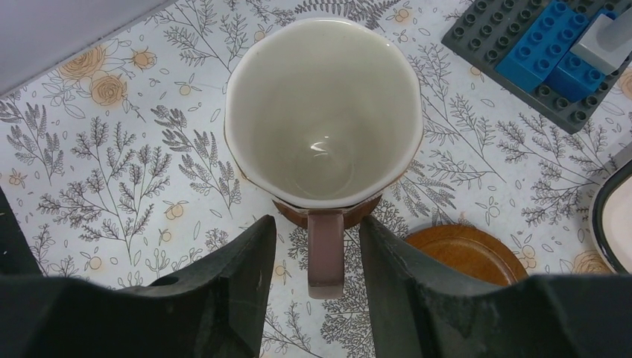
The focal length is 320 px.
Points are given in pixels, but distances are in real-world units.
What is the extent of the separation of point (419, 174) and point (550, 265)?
114 mm

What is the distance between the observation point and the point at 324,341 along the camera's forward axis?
0.22 meters

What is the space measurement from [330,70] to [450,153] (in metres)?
0.14

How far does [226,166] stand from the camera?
250 millimetres

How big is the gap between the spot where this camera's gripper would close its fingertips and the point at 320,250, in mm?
23

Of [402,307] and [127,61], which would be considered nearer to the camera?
[402,307]

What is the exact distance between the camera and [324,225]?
129mm

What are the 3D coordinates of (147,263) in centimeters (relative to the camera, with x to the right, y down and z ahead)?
(-12.6, 6.0, 23.5)

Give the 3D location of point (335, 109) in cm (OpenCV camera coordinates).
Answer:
(0.9, -4.1, 18.2)

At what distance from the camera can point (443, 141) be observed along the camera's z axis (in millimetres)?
252

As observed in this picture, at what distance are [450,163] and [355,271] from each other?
11.0cm

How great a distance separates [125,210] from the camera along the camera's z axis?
0.24 metres

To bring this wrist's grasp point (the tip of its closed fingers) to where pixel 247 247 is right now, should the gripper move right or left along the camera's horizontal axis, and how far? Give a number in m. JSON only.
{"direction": "left", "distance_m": 0.022}

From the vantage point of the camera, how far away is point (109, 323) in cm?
3.8

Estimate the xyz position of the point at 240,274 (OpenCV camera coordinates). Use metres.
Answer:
(-0.021, 0.024, 0.084)

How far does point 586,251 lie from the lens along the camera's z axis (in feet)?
0.77

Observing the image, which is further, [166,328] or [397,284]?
[397,284]

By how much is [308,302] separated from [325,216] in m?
0.12

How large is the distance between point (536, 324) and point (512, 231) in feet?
0.78

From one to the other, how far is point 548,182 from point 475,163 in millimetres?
57

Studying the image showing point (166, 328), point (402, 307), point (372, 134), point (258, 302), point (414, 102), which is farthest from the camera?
point (372, 134)

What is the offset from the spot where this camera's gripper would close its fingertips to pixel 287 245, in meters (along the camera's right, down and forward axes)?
(-0.023, 0.027, 0.088)

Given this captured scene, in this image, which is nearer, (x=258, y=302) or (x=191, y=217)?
(x=258, y=302)

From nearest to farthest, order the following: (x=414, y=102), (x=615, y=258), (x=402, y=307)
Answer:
(x=402, y=307), (x=414, y=102), (x=615, y=258)

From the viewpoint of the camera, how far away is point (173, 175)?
0.25 meters

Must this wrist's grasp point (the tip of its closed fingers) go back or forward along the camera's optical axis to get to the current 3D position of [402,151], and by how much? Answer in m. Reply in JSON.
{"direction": "back", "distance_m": 0.021}

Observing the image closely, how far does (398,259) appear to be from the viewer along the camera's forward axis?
0.295 ft
